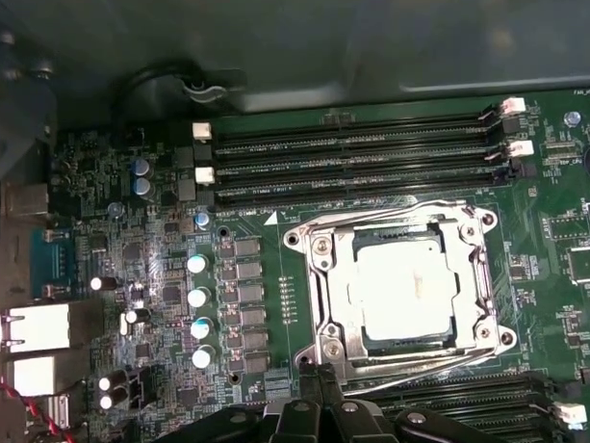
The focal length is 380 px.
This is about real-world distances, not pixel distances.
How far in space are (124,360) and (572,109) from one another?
9.82 inches

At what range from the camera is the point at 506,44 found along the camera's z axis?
152 millimetres

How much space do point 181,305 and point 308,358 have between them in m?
0.062

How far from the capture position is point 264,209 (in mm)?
180

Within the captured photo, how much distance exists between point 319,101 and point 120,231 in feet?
0.371

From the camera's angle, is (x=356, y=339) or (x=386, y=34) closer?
(x=386, y=34)

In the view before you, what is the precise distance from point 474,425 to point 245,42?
185mm

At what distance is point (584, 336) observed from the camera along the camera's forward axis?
0.177 m

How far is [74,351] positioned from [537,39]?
0.227 metres

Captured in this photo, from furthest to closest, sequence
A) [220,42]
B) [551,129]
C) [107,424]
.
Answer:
[551,129] > [107,424] > [220,42]

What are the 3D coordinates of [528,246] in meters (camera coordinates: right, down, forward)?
(0.112, 0.012, 0.182)

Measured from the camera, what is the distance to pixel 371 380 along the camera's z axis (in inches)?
6.70

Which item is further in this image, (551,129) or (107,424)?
(551,129)

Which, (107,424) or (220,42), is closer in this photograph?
(220,42)

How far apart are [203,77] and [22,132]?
6.9 centimetres

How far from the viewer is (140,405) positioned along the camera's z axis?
0.154m

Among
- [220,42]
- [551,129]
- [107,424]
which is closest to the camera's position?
[220,42]

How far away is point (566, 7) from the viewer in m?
0.132

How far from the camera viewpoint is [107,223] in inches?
6.96

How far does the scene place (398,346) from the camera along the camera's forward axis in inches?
6.70

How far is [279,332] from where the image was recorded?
173 mm

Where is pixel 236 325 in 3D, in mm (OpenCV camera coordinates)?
(-27, 47, 172)

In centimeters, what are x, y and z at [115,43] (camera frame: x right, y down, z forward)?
(-6.1, -6.0, 12.8)
